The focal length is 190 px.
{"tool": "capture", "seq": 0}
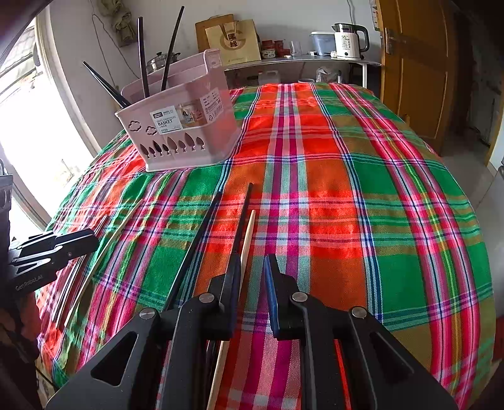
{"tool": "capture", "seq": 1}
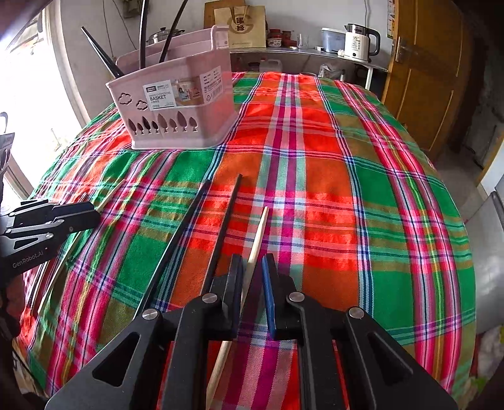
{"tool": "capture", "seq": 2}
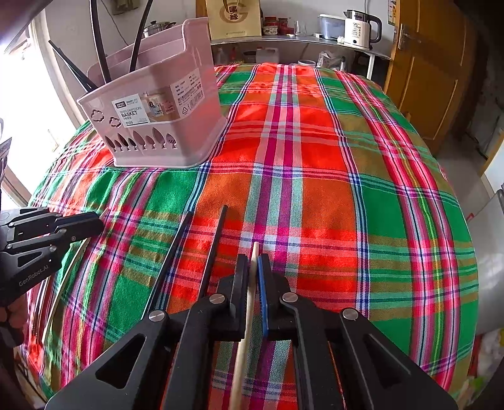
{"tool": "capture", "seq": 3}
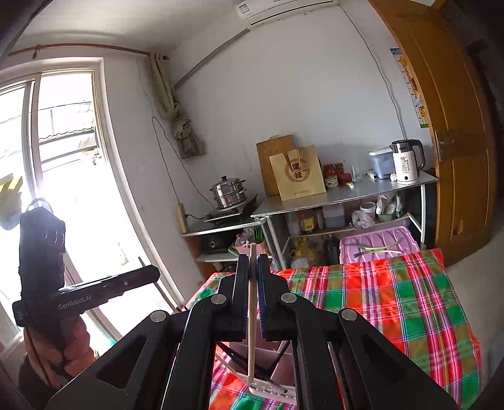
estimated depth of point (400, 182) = 86 centimeters.
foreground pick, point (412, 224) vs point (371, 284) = Point (371, 284).
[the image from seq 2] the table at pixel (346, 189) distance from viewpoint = 15 centimeters.
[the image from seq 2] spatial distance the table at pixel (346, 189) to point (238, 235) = 10 centimeters.
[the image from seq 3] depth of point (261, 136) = 151 centimeters.
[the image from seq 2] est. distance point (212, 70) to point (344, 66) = 135 centimeters.
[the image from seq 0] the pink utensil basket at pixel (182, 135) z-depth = 22 centimeters.
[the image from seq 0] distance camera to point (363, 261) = 12 centimeters.
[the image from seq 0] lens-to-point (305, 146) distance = 22 centimeters.
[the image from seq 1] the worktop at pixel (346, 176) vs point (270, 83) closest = The worktop at pixel (346, 176).
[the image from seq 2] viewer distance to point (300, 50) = 101 centimeters.
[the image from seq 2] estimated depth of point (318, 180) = 16 centimeters.
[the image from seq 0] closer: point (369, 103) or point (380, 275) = Point (380, 275).
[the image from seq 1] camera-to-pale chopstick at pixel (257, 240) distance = 14 centimeters.
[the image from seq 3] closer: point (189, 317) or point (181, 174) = Point (189, 317).
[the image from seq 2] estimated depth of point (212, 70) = 17 centimeters.
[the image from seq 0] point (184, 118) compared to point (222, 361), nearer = Point (222, 361).
